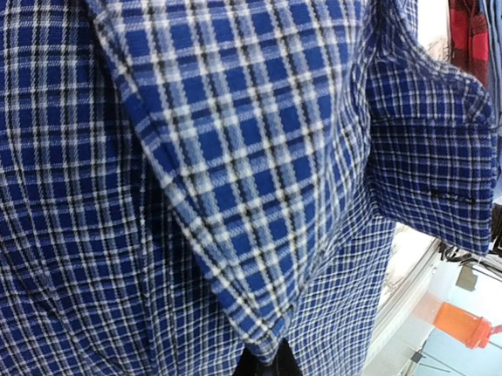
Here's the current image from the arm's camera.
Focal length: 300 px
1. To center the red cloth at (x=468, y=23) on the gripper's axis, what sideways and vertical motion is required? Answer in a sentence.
Aligning the claw with the red cloth at (x=468, y=23) in the gripper frame takes 16.7cm right and 14.5cm up.
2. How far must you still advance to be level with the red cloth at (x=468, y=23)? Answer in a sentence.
The axial distance from the jaws to the red cloth at (x=468, y=23) is 15.7cm.
